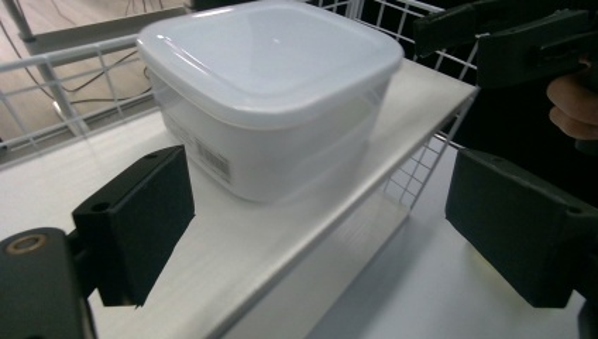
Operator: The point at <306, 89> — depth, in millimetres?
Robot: It's roughly 138 mm from the lens.
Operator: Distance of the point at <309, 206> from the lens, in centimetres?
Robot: Close to 16.7 cm.
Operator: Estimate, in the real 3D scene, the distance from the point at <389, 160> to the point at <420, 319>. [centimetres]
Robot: It's about 22.5 cm.
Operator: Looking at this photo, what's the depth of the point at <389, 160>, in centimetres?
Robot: Its depth is about 20.0 cm.
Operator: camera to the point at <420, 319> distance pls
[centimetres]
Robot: Maybe 33.0 cm.
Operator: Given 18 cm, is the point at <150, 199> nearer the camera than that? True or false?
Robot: True.
